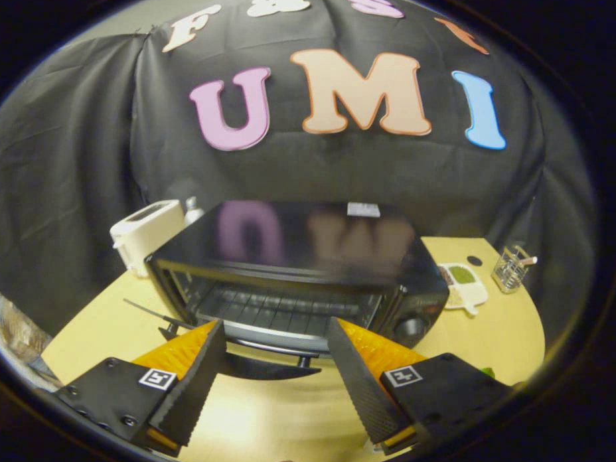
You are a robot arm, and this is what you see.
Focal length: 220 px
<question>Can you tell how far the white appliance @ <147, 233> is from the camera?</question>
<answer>43.3 cm</answer>
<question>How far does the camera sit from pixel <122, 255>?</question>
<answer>40.2 cm</answer>
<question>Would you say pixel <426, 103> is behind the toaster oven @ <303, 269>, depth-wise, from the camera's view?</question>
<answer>yes</answer>
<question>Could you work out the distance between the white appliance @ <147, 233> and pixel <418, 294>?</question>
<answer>56.2 cm</answer>
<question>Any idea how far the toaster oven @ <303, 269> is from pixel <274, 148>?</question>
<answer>53.4 cm</answer>
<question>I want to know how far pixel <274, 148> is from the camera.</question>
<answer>60.3 cm</answer>
